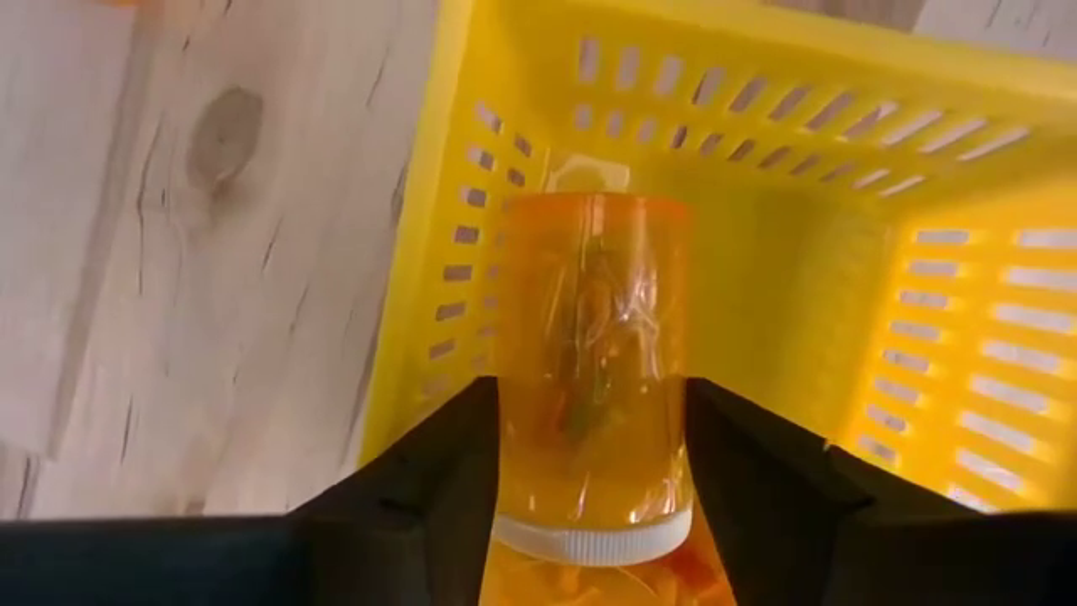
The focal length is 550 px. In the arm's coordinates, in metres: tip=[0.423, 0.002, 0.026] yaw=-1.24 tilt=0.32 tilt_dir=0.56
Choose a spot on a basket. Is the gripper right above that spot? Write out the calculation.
Basket: pixel (943, 337)
Going straight down, the gripper lands at: (601, 397)
Offset right in the picture: about 0.076 m
Offset up in the picture: about 0.011 m
Picture right, in the arm's axes = (cos(yaw), sin(yaw)) = (cos(-1.24), sin(-1.24)) = (0.325, -0.946)
Picture up, in the arm's axes = (-sin(yaw), cos(yaw)) = (0.946, 0.325)
Move = offset right * picture right + offset up * picture up = 0.076 * (0.325, -0.946) + 0.011 * (0.946, 0.325) = (0.035, -0.068) m
Target = tip + move = (0.423, 0.002) + (0.035, -0.068) = (0.458, -0.066) m
Length of the move = sqrt(0.035^2 + (-0.068)^2) = 0.076 m
Lined up (within 0.02 m)? 0.076 >= 0.02, so no
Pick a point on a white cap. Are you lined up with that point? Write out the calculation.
White cap: pixel (596, 544)
Going straight down, the gripper lands at: (601, 397)
Offset right in the picture: about -0.002 m
Offset up in the picture: about -0.021 m
Picture right, in the arm's axes = (cos(yaw), sin(yaw)) = (cos(-1.24), sin(-1.24)) = (0.325, -0.946)
Picture up, in the arm's axes = (-sin(yaw), cos(yaw)) = (0.946, 0.325)
Move = offset right * picture right + offset up * picture up = -0.002 * (0.325, -0.946) + (-0.021) * (0.946, 0.325) = (-0.021, -0.005) m
Target = tip + move = (0.423, 0.002) + (-0.021, -0.005) = (0.402, -0.003) m
Length of the move = sqrt((-0.021)^2 + (-0.005)^2) = 0.022 m
Lined up (within 0.02 m)? 0.022 >= 0.02, so no
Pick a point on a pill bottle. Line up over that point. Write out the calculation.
Pill bottle: pixel (588, 337)
Going straight down, the gripper lands at: (601, 397)
Offset right in the picture: about -0.003 m
Offset up in the picture: about 0.014 m
Picture right, in the arm's axes = (cos(yaw), sin(yaw)) = (cos(-1.24), sin(-1.24)) = (0.325, -0.946)
Picture up, in the arm's axes = (-sin(yaw), cos(yaw)) = (0.946, 0.325)
Move = offset right * picture right + offset up * picture up = -0.003 * (0.325, -0.946) + 0.014 * (0.946, 0.325) = (0.012, 0.007) m
Target = tip + move = (0.423, 0.002) + (0.012, 0.007) = (0.435, 0.009) m
Length of the move = sqrt(0.012^2 + 0.007^2) = 0.014 m
Lined up before the move (within 0.02 m)? 0.014 < 0.02, so yes
